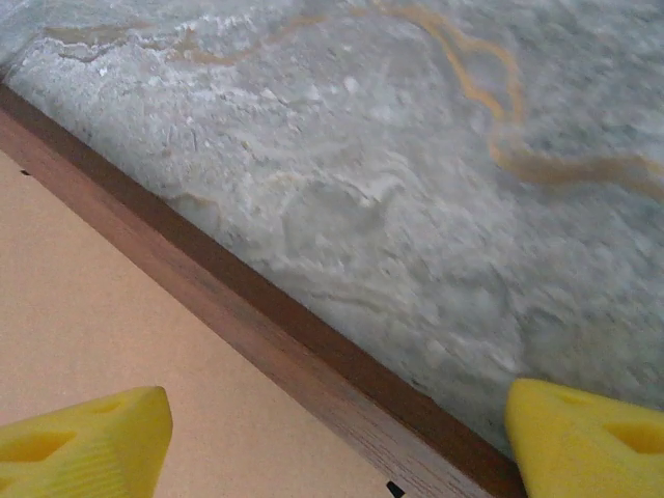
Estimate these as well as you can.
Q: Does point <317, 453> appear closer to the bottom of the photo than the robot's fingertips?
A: yes
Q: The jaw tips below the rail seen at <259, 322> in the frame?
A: yes
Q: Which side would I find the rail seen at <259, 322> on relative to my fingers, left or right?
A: left
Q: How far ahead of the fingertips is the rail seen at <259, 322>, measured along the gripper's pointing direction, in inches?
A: around 0.8 in
